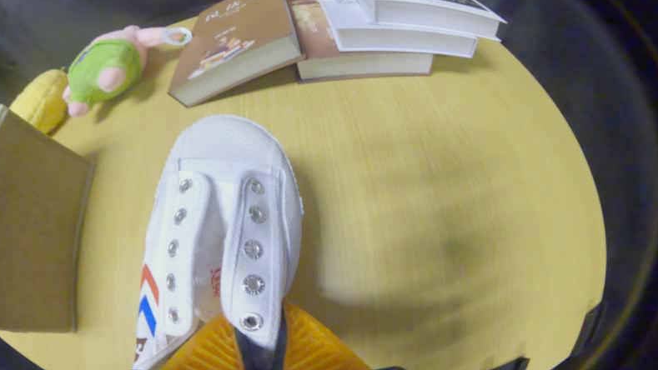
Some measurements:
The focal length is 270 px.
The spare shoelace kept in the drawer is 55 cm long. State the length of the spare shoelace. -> 55 cm
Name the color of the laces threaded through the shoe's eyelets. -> The shoe has no laces in it
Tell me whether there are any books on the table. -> Yes, there are books at the far edge of the table.
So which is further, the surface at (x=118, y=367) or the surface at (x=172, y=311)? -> surface at (x=118, y=367)
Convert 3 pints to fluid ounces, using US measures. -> 48 fluid ounces
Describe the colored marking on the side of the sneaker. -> Red and blue slanted stripes
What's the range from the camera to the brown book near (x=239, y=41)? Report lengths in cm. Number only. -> 25.7
